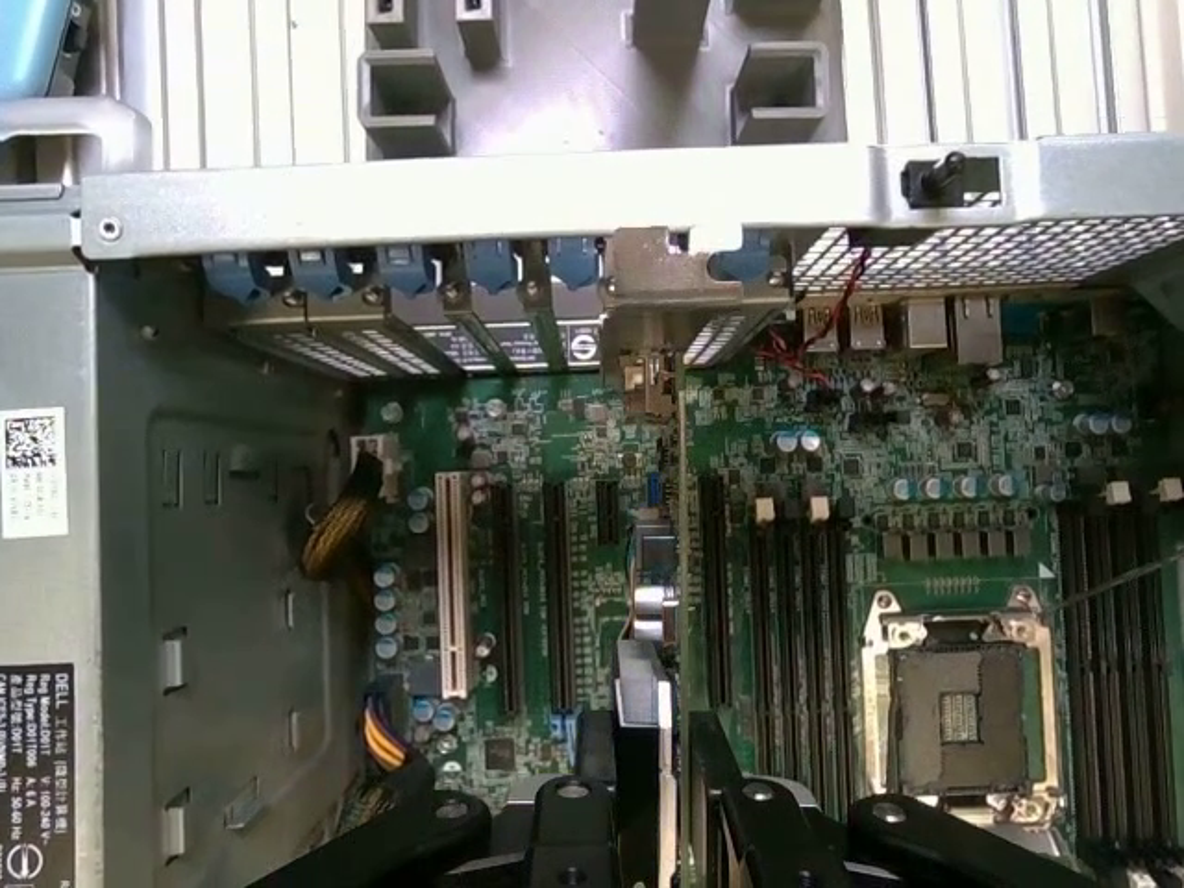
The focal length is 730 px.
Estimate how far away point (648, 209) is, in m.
0.144
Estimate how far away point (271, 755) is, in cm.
21.6
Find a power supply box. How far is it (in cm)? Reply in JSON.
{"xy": [222, 611], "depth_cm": 19.3}
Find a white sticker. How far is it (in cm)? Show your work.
Location: (34, 474)
Edges: (34, 409), (34, 537)
Size in pixels = 537 - 409 = 128 px
Real size ~ 2.6 cm
Depth = focal length * real size / size in pixels = 730 * 2.6 / 128 = 14.8 cm
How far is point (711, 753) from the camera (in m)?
0.110
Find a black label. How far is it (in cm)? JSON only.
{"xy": [34, 770], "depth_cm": 14.2}
